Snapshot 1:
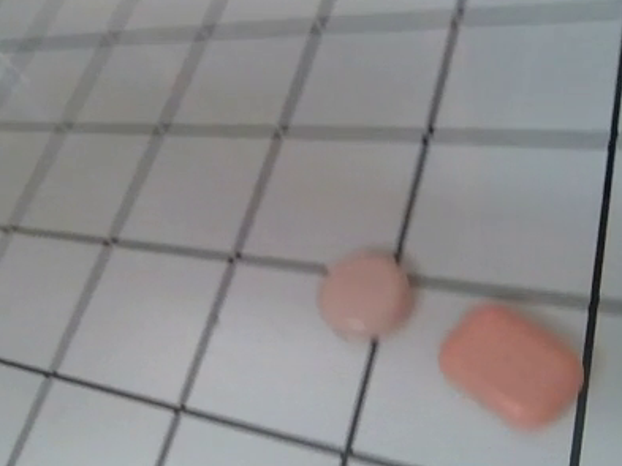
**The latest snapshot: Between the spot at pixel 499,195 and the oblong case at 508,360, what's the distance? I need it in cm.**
10.8

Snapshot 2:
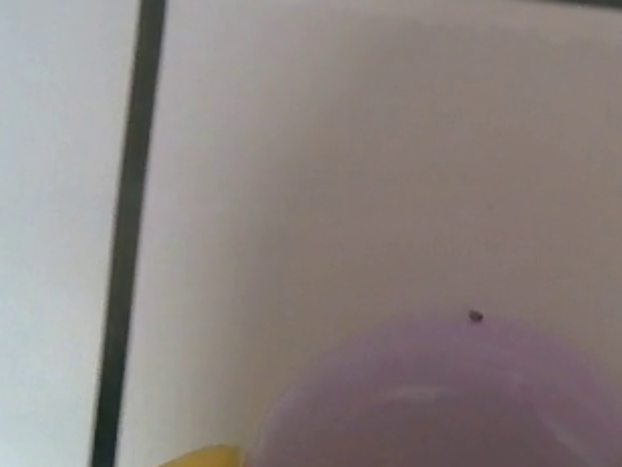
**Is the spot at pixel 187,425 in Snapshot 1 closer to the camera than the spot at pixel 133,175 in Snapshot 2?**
No

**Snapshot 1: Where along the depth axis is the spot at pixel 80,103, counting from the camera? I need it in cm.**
52.0

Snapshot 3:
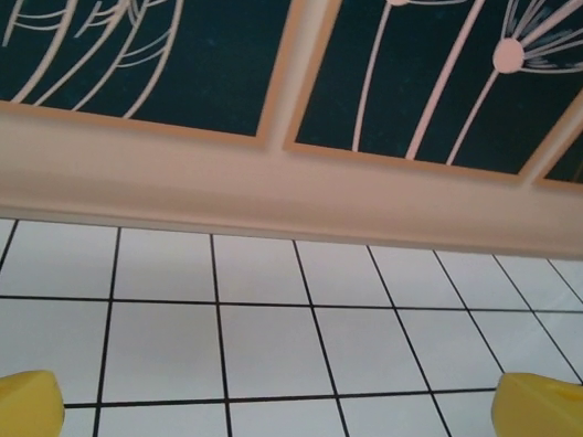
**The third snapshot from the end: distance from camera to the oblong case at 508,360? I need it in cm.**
29.4

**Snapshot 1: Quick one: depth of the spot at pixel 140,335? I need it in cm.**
37.9

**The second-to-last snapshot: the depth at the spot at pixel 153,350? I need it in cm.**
11.2

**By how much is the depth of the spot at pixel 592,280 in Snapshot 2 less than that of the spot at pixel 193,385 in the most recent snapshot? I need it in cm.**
25.9

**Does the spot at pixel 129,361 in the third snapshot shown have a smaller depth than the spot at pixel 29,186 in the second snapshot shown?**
No

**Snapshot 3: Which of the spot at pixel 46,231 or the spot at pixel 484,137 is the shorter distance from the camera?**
spot at pixel 46,231

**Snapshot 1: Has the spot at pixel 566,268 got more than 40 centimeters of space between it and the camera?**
No

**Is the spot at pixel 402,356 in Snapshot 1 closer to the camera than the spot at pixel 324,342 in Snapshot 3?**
Yes

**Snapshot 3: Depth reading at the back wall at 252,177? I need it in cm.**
49.7

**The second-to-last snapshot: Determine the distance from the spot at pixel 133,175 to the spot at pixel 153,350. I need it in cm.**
2.4

